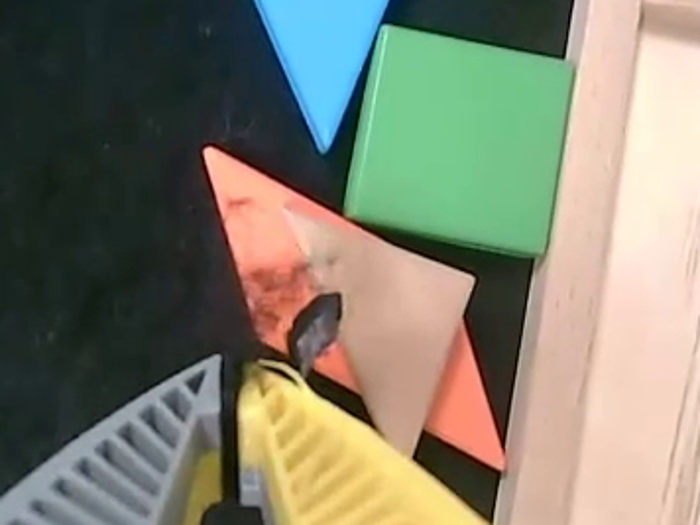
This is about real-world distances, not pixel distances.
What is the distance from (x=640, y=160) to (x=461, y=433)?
5.8 centimetres

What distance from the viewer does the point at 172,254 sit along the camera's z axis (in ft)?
0.503

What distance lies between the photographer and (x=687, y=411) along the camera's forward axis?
0.529 feet

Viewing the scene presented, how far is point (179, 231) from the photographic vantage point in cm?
15.4

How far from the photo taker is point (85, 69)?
0.153 metres

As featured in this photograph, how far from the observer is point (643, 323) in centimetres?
16.2

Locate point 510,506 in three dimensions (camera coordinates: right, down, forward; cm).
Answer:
(2.7, 4.1, 15.3)

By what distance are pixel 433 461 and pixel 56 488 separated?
7.5 cm

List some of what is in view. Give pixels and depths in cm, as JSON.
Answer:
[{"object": "tray", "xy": [549, 349], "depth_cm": 15.6}, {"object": "orange triangle", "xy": [254, 227], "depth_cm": 14.8}]

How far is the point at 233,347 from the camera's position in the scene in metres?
0.153

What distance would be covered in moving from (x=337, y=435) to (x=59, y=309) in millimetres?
62

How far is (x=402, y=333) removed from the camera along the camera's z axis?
0.144 meters

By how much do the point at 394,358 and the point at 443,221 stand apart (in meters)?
0.026

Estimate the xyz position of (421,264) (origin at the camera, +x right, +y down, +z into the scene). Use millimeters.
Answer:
(12, 0, 147)

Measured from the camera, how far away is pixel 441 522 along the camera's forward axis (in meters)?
0.097
